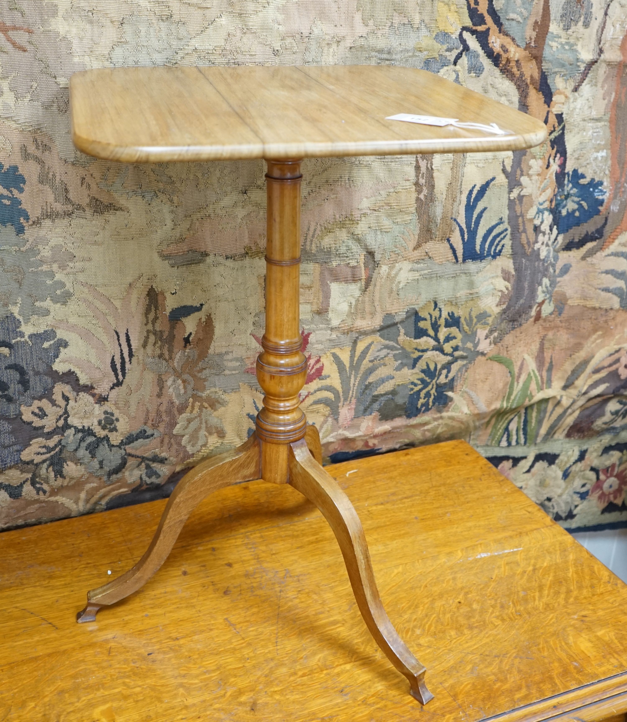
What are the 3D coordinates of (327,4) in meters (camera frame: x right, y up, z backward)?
(0.02, 0.44, -0.87)

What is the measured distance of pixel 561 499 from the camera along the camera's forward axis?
133 cm

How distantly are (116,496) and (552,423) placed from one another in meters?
0.76

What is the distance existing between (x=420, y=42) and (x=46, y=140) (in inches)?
19.4

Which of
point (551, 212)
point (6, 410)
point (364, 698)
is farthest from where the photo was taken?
point (551, 212)

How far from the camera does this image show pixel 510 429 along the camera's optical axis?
48.8 inches

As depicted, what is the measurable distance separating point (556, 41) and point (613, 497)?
850 millimetres

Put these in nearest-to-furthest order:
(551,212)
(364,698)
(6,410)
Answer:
(364,698)
(6,410)
(551,212)

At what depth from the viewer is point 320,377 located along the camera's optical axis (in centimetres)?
107

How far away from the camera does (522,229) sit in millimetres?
1072

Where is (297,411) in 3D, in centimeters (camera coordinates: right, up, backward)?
(-2, -6, -84)

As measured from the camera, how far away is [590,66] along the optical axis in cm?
100

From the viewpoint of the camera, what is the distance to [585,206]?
1087mm

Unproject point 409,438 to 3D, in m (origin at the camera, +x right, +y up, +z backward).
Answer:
(0.16, -0.13, -1.18)

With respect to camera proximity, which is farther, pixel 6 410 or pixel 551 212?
pixel 551 212

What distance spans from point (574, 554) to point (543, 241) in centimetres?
47

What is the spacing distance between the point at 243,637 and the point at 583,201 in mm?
803

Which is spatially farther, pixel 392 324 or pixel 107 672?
pixel 392 324

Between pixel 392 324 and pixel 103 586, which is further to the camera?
pixel 392 324

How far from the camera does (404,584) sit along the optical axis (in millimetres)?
889

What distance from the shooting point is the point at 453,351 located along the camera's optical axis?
1131 millimetres

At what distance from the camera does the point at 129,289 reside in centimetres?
92

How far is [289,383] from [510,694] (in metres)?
0.41
